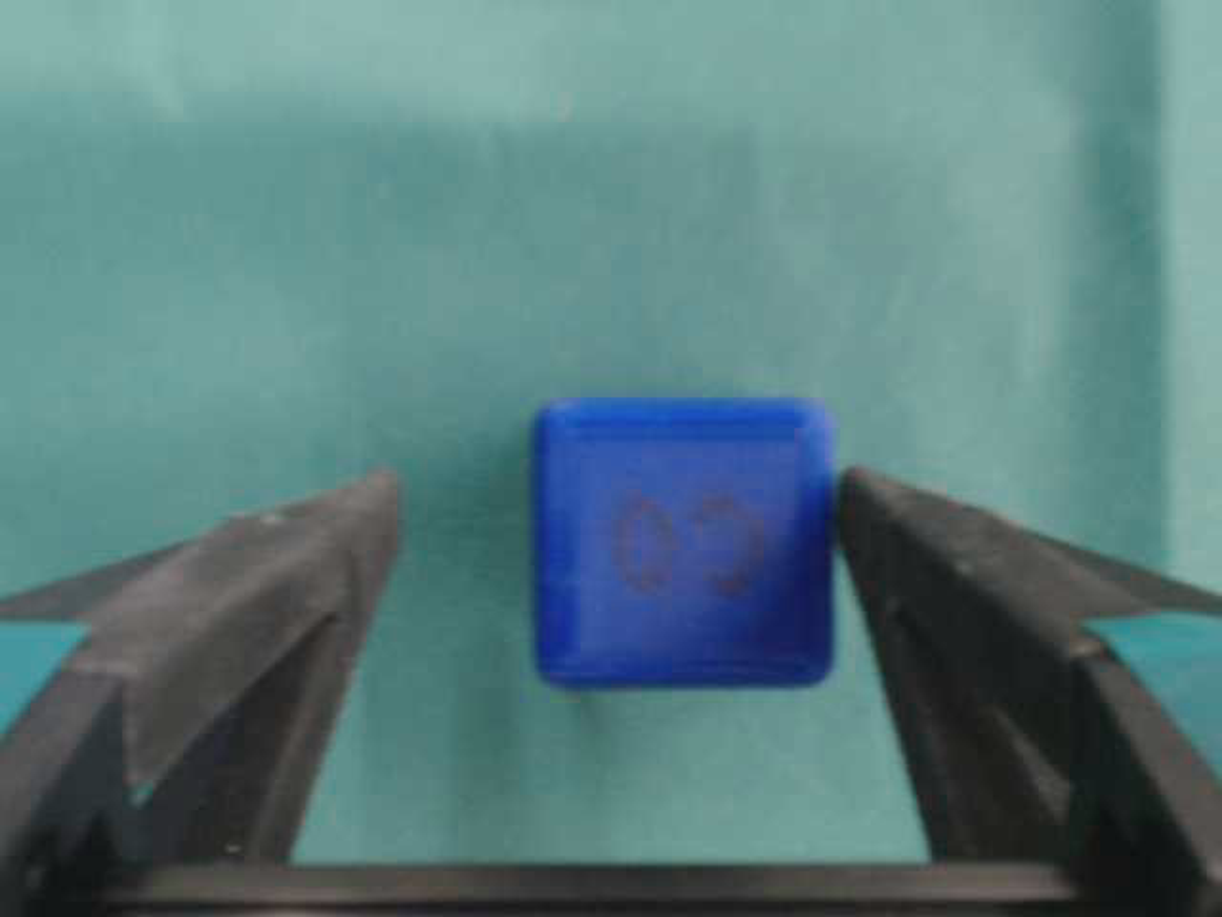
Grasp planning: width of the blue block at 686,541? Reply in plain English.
It's about 0.038m across.
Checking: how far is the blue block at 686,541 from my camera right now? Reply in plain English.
0.153m.
